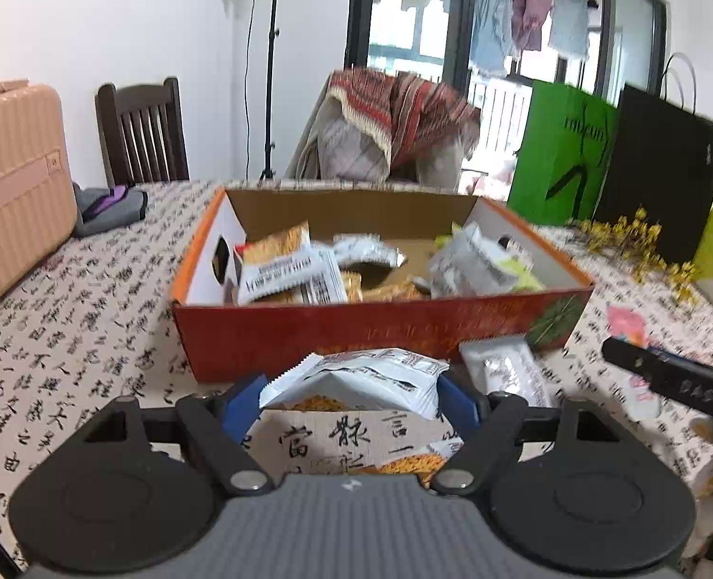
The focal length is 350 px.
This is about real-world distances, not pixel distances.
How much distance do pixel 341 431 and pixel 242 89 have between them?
176.4cm

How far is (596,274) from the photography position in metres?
0.434

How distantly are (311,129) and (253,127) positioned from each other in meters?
0.606

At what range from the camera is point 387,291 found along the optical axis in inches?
13.11

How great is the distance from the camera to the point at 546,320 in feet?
0.854

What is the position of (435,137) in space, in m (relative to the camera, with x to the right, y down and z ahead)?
(0.264, -0.505, 1.073)

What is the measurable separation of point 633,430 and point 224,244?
0.405 m

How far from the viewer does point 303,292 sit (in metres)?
0.237

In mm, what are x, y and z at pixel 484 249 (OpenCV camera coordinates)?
(109, -34, 285)

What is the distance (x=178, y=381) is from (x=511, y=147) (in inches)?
158.12

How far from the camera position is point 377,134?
3.314 feet

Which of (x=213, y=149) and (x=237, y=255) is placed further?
(x=213, y=149)

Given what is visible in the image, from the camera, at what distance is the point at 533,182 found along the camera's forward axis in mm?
561

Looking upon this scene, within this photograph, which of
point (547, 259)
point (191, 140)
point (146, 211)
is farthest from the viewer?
point (191, 140)

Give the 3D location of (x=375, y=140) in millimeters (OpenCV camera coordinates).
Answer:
(57, -454, 1007)

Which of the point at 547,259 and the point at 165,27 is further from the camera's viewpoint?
the point at 165,27

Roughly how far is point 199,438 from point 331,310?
0.140 meters

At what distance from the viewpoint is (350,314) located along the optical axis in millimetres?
211

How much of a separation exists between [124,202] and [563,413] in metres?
0.621

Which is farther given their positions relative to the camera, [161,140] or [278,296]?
[161,140]

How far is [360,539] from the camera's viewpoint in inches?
1.74

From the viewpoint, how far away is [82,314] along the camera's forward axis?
266mm

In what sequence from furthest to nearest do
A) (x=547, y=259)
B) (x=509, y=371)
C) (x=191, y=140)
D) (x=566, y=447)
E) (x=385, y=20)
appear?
(x=385, y=20), (x=191, y=140), (x=547, y=259), (x=509, y=371), (x=566, y=447)
